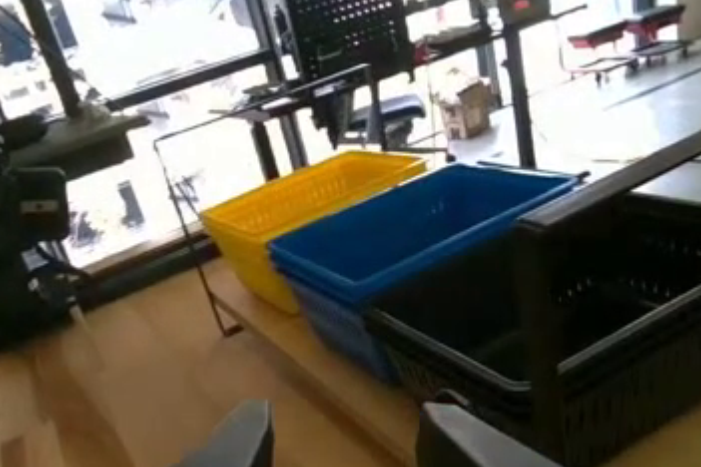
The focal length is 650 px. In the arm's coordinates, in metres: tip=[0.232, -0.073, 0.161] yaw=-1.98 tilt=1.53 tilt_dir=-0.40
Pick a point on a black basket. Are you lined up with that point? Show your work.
Black basket: at (678, 274)
Spot straight below the gripper: below the picture
Offset right in the picture ≈ 0.161 m
Offset up in the picture ≈ 0.205 m
Picture right, in the arm's axes = (cos(yaw), sin(yaw)) = (cos(-1.98), sin(-1.98)) = (-0.398, -0.917)
Picture up, in the arm's axes = (-sin(yaw), cos(yaw)) = (0.917, -0.398)
Move = offset right * picture right + offset up * picture up = 0.161 * (-0.398, -0.917) + 0.205 * (0.917, -0.398) = (0.124, -0.229) m
Goal = tip + move = (0.232, -0.073) + (0.124, -0.229) = (0.356, -0.302) m
Distance to move = sqrt(0.124^2 + (-0.229)^2) = 0.260 m
Lined up (within 0.02 m)? 0.260 >= 0.02, so no
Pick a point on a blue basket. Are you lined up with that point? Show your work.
Blue basket: at (406, 230)
Spot straight below the gripper: below the picture
Offset right in the picture ≈ 0.051 m
Offset up in the picture ≈ 0.344 m
Picture right, in the arm's axes = (cos(yaw), sin(yaw)) = (cos(-1.98), sin(-1.98)) = (-0.398, -0.917)
Picture up, in the arm's axes = (-sin(yaw), cos(yaw)) = (0.917, -0.398)
Move = offset right * picture right + offset up * picture up = 0.051 * (-0.398, -0.917) + 0.344 * (0.917, -0.398) = (0.295, -0.184) m
Goal = tip + move = (0.232, -0.073) + (0.295, -0.184) = (0.527, -0.257) m
Distance to move = sqrt(0.295^2 + (-0.184)^2) = 0.348 m
Lined up (within 0.02 m)? 0.348 >= 0.02, so no
